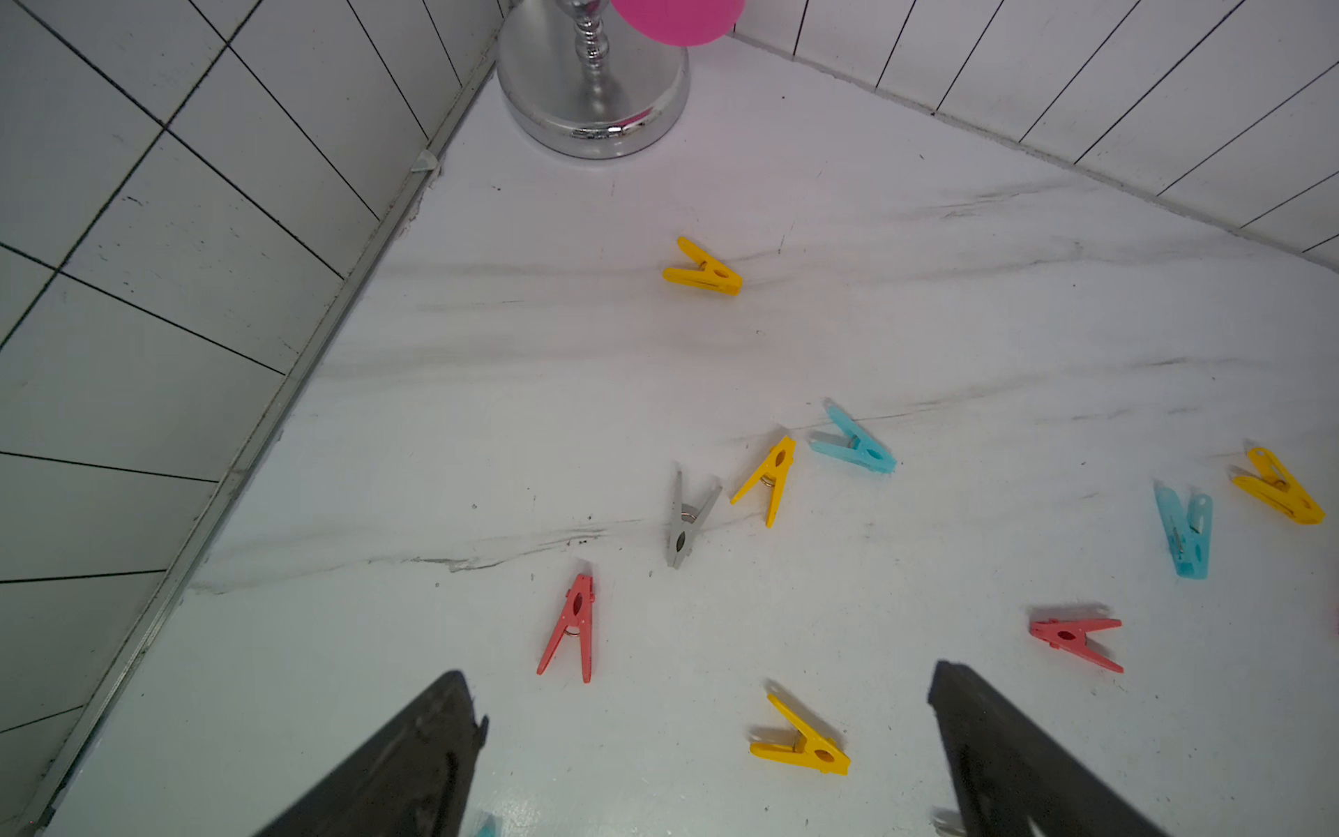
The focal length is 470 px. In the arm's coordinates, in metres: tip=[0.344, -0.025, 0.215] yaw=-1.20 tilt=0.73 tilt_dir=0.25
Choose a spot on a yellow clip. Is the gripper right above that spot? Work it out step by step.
Yellow clip: at (713, 277)
Spot straight below the gripper: (655, 595)
Gap right in the picture ~ 0.039 m
Gap up in the picture ~ 0.200 m
Picture right, in the arm's axes = (cos(yaw), sin(yaw)) = (cos(-1.20), sin(-1.20)) = (0.362, -0.932)
Picture up, in the arm's axes = (-sin(yaw), cos(yaw)) = (0.932, 0.362)
Move = gap right * picture right + gap up * picture up = 0.039 * (0.362, -0.932) + 0.200 * (0.932, 0.362) = (0.201, 0.036) m
New position = tip + move = (0.344, -0.025) + (0.201, 0.036) = (0.545, 0.011) m
Length of the move = sqrt(0.201**2 + 0.036**2) = 0.204 m
Lined up (within 0.02 m)? 0.204 >= 0.02, so no
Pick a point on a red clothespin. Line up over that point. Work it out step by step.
Red clothespin: at (579, 612)
Spot straight below the gripper: (655, 595)
Gap right in the picture ~ -0.045 m
Gap up in the picture ~ -0.007 m
Picture right, in the arm's axes = (cos(yaw), sin(yaw)) = (cos(-1.20), sin(-1.20)) = (0.362, -0.932)
Picture up, in the arm's axes = (-sin(yaw), cos(yaw)) = (0.932, 0.362)
Move = gap right * picture right + gap up * picture up = -0.045 * (0.362, -0.932) + (-0.007) * (0.932, 0.362) = (-0.023, 0.039) m
New position = tip + move = (0.344, -0.025) + (-0.023, 0.039) = (0.321, 0.014) m
Length of the move = sqrt((-0.023)**2 + 0.039**2) = 0.045 m
Lined up to begin with (within 0.02 m)? 0.045 >= 0.02, so no
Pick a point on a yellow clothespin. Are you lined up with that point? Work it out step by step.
Yellow clothespin: at (816, 754)
Spot straight below the gripper: (655, 595)
Gap right in the picture ~ 0.092 m
Gap up in the picture ~ -0.081 m
Picture right, in the arm's axes = (cos(yaw), sin(yaw)) = (cos(-1.20), sin(-1.20)) = (0.362, -0.932)
Picture up, in the arm's axes = (-sin(yaw), cos(yaw)) = (0.932, 0.362)
Move = gap right * picture right + gap up * picture up = 0.092 * (0.362, -0.932) + (-0.081) * (0.932, 0.362) = (-0.042, -0.115) m
New position = tip + move = (0.344, -0.025) + (-0.042, -0.115) = (0.302, -0.140) m
Length of the move = sqrt((-0.042)**2 + (-0.115)**2) = 0.122 m
Lined up (within 0.02 m)? 0.122 >= 0.02, so no
